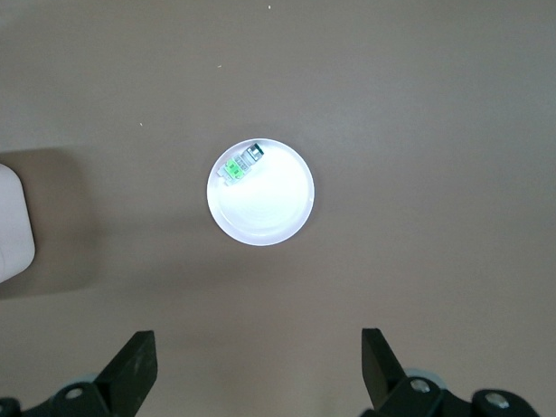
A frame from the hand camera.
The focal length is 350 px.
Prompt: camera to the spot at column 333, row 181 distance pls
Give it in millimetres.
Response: 619 mm

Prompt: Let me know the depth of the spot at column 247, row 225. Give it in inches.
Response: 24.6 in

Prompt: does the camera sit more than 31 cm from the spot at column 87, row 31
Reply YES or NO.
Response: YES

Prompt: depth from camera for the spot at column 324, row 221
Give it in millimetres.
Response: 628 mm

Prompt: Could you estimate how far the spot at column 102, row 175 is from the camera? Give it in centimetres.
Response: 61.4 cm

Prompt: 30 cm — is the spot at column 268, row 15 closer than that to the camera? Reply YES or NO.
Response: NO

